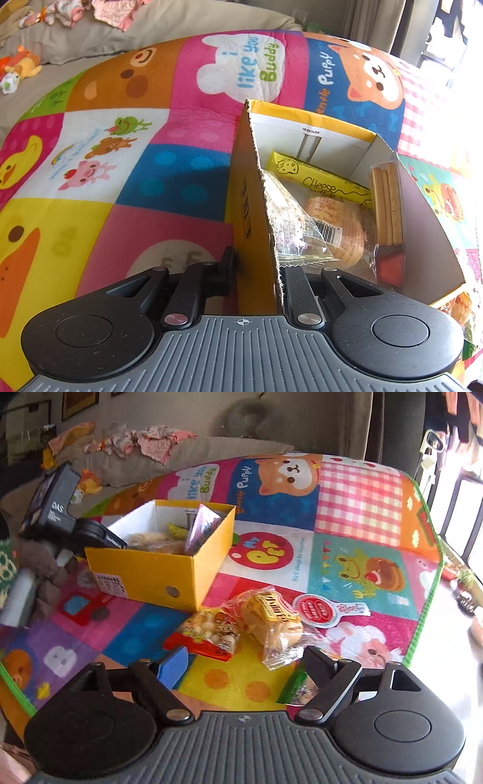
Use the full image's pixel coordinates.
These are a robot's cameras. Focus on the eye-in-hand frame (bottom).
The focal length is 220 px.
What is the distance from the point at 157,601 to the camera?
0.872ft

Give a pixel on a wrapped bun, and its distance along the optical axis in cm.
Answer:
(271, 624), 21.1 cm

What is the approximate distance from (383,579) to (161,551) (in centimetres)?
37.1

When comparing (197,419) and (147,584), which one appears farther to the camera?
(197,419)

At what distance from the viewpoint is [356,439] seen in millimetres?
597

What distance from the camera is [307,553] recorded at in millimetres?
403

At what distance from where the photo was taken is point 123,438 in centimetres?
102.3

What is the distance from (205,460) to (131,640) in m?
1.11

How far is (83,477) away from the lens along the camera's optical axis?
3.600ft

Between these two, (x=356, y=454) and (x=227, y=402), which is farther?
(x=227, y=402)

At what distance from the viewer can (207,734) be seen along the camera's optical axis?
49mm

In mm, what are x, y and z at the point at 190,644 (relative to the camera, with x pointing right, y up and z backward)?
(-53, -47, -210)

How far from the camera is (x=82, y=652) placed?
0.658ft

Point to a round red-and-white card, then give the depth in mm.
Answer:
(320,614), 283 mm

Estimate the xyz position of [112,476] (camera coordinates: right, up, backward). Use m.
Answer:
(-0.934, 0.837, -1.222)

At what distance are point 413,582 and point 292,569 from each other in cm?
24.2

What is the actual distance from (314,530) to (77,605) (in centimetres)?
45.3

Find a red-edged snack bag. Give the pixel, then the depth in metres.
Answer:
(208,633), 0.222 metres

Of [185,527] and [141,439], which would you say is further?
[141,439]

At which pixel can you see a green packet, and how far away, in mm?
[293, 687], 189 mm

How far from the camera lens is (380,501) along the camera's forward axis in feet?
1.31

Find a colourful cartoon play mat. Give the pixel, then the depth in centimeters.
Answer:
(362, 492), 40.6 centimeters
